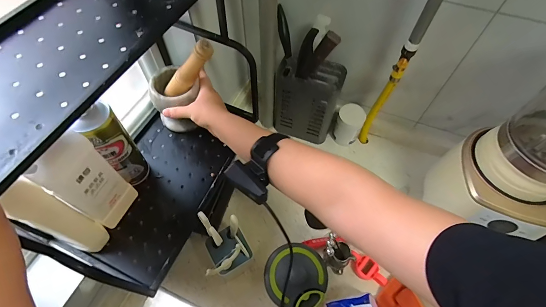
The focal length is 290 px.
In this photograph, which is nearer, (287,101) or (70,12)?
(70,12)

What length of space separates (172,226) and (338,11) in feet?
1.80

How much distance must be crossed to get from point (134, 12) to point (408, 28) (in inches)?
17.33

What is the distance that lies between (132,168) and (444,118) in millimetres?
698

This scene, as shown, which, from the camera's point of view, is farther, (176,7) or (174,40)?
(174,40)

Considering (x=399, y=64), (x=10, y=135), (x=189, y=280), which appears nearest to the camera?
(x=10, y=135)

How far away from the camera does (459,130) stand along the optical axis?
0.69 meters

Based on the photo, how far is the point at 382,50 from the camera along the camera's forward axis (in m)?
0.58

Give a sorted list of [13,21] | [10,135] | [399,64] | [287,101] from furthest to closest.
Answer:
[287,101] → [399,64] → [13,21] → [10,135]

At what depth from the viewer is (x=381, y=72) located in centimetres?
61.2

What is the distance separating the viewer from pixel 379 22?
1.785 feet

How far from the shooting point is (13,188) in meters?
0.34

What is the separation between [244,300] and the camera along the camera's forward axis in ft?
2.01

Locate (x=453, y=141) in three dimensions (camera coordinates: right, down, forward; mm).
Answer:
(448, -30, 710)

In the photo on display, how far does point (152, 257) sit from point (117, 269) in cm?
5.7

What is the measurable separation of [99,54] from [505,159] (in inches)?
24.76

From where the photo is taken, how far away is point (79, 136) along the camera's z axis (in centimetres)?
37.3

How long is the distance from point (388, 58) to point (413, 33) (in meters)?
0.07

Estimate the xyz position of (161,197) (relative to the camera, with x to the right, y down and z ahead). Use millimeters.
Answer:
(-216, 86, 552)

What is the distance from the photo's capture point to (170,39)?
629 millimetres

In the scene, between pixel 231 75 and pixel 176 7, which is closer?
pixel 176 7

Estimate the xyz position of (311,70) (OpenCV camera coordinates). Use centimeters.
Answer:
(8.3, -18.0, 62.0)

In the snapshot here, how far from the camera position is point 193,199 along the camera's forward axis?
55.7cm
